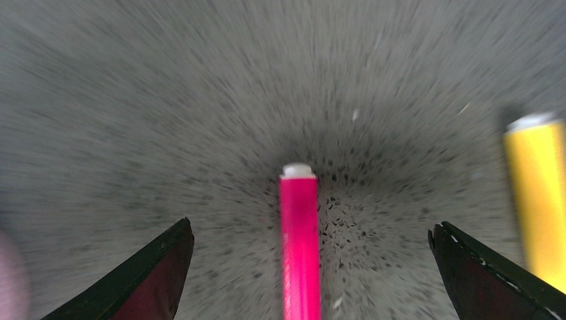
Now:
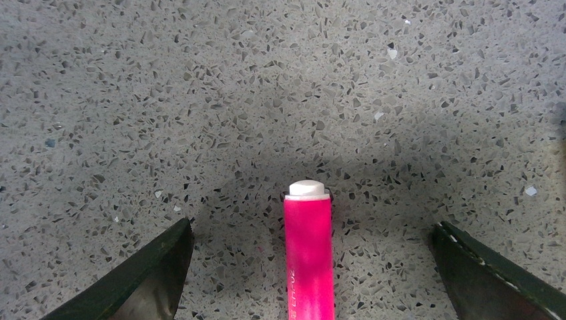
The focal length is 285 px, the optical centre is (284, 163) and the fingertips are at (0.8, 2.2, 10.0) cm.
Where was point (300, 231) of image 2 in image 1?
[292, 202]
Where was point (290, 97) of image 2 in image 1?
[286, 101]
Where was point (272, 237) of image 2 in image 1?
[271, 211]
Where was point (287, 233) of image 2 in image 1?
[282, 205]
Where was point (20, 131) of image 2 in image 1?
[79, 129]
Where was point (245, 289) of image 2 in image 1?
[250, 251]
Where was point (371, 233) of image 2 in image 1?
[349, 207]
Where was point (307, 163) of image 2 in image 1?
[299, 153]
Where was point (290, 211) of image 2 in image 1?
[284, 188]
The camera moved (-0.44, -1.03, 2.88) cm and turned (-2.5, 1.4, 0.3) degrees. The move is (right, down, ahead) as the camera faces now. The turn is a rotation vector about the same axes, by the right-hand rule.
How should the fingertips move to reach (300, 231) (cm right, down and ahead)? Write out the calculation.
In image 1: (292, 202)
Lens distortion: small
Corrected for the turn = (292, 202) rotated by (2.5, -1.4, -0.3) degrees = (285, 189)
Parallax in y = 189 - 231 = -42 px
Pixels from centre = 189 - 163 = 26 px
Depth = (focal length * move down - pixels from centre * move ahead) / parallax = (285 * (-1.03) - 26 * 2.88) / (-42) = (-293.55 - 74.88) / (-42) = -368.43 / (-42) = 8.8 cm
Right of the camera = (x - centre x) * depth / focal length = (300 - 284) * 8.8 / 285 = 0.5 cm
Down from the camera = (y - centre y) * depth / focal length = (231 - 163) * 8.8 / 285 = 2.1 cm
From the fingertips = (right, down, depth) - fingertips = (0.5, 2.1, 8.8) - (0.8, 2.2, 10.0) = (-0.3, -0.1, -1.2) cm
Between the fingers? yes
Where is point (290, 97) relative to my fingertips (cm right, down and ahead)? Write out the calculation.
In image 1: (286, 101)
Lens distortion: small
Corrected for the turn = (286, 101) rotated by (2.5, -1.4, -0.3) degrees = (279, 88)
Parallax in x = 279 - 290 = -11 px
Pixels from centre = 279 - 284 = -5 px
Depth = (focal length * move right - pixels from centre * move ahead) / parallax = (285 * (-0.44) - (-5) * 2.88) / (-11) = (-125.4 - (-14.4)) / (-11) = -111 / (-11) = 10.1 cm
Right of the camera = (x - centre x) * depth / focal length = (290 - 284) * 10.1 / 285 = 0.2 cm
Down from the camera = (y - centre y) * depth / focal length = (97 - 163) * 10.1 / 285 = -2.3 cm
From the fingertips = (right, down, depth) - fingertips = (0.2, -2.3, 10.1) - (0.8, 2.2, 10.0) = (-0.6, -4.5, 0.1) cm
Between the fingers? no
